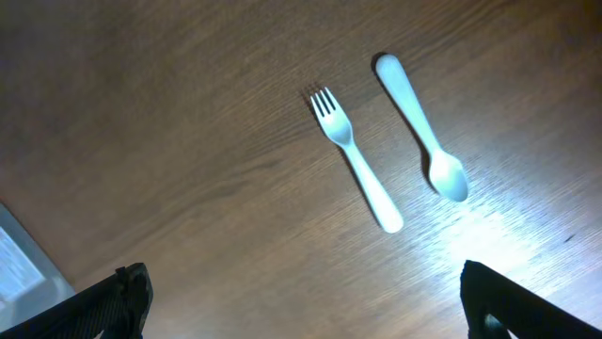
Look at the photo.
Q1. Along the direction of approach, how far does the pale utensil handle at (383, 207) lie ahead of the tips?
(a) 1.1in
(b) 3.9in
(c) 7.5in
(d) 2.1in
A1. c

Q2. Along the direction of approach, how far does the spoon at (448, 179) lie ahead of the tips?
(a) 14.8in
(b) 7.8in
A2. b

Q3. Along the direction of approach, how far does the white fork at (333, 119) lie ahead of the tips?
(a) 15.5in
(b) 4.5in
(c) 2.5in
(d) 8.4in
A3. d

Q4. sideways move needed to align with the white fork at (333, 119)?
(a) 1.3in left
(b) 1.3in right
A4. b

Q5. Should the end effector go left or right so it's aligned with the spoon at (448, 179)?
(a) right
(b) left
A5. a

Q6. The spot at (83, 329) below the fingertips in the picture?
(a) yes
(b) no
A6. a

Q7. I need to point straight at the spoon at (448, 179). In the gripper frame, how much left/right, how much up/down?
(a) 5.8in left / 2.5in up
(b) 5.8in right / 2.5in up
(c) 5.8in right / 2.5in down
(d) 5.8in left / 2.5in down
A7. c

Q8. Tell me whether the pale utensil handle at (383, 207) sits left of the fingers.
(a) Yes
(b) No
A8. b

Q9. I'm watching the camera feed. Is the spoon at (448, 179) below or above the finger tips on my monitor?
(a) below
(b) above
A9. b

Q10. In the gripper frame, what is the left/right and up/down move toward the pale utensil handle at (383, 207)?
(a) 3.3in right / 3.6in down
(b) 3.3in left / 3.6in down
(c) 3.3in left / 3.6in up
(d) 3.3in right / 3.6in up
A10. a

